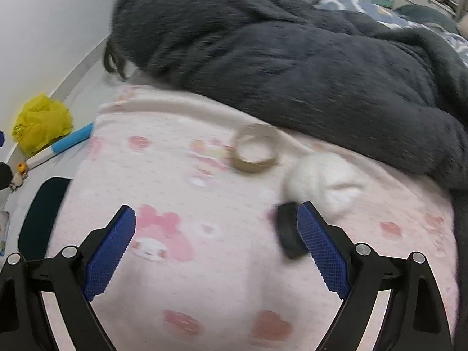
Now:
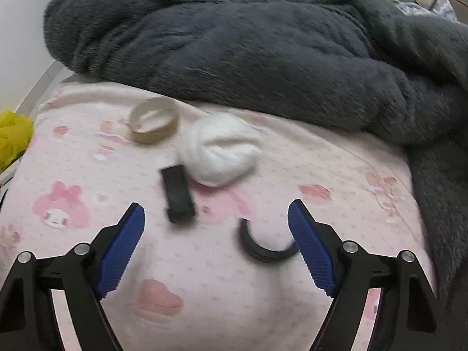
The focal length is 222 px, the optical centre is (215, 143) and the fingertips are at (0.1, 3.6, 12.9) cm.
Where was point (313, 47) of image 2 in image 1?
[400, 94]
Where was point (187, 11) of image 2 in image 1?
[280, 30]
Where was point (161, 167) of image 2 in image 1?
[271, 201]
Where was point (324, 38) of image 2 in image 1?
[406, 84]
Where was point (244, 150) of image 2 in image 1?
[352, 193]
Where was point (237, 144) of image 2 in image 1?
[347, 187]
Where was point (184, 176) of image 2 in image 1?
[294, 212]
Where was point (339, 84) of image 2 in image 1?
[419, 135]
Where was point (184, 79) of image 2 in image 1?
[286, 108]
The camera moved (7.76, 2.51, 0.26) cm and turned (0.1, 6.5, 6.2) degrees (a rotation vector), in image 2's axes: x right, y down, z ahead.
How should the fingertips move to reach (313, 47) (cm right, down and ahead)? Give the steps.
Match in image 1: (400, 94)
Lens distortion: too large to triangulate
Estimated depth ~ 20.0 cm
Right of the camera ~ 10.2 cm
Down from the camera ~ -10.1 cm
From the fingertips = (right, down, depth) - fingertips = (10.2, -10.1, 20.0) - (0.1, 3.6, 12.9) = (10.1, -13.7, 7.1) cm
Is that point where the fingertips would close? no
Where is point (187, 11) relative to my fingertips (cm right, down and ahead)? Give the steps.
Match in image 1: (280, 30)
Lens distortion: too large to triangulate
Estimated depth ~ 26.3 cm
Right of the camera ~ -3.9 cm
Down from the camera ~ -18.1 cm
From the fingertips = (right, down, depth) - fingertips = (-3.9, -18.1, 26.3) - (0.1, 3.6, 12.9) = (-4.0, -21.7, 13.4) cm
Is that point where the fingertips would close? no
